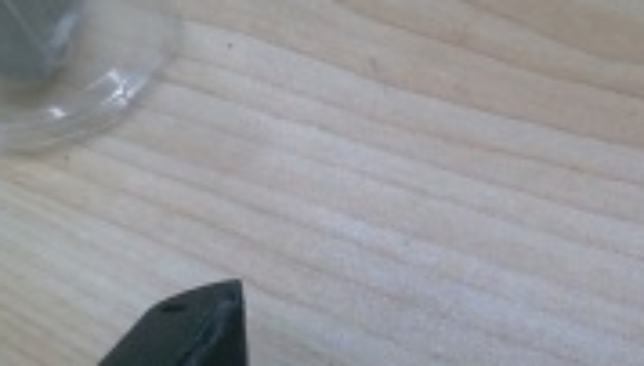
What's the distance from my viewpoint to pixel [515, 211] in mm? Tell me briefly.
Relative to the camera, pixel [515, 211] sits at a depth of 122 millimeters.
In this picture, how far from the camera is pixel [139, 280] in mm? Tell me briefly.
Pixel [139, 280] lies at roughly 122 millimeters from the camera.
what is distance of pixel [229, 179] to the camera
(Unit: mm) Tell me briefly.
The distance between the lens and pixel [229, 179] is 132 millimeters.
